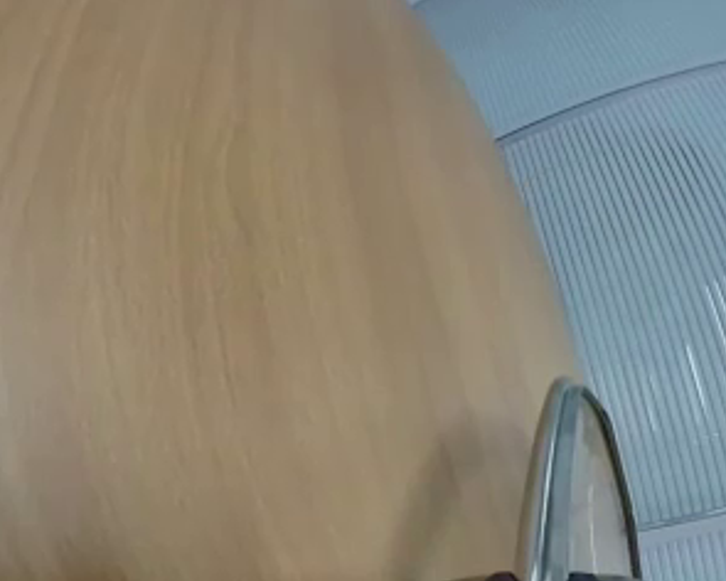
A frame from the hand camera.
Along the viewing direction, how far away is pixel x=426, y=220? I need it in inches. Answer in JSON.
Answer:
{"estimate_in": 10.8}
depth check: pixel x=424, y=409 vs pixel x=638, y=476, which is farther
Answer in JSON.
Answer:
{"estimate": "pixel x=638, y=476"}
Would pixel x=407, y=518 be more than 2.5 inches from the camera in this shot? Answer in JSON.
Answer:
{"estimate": true}
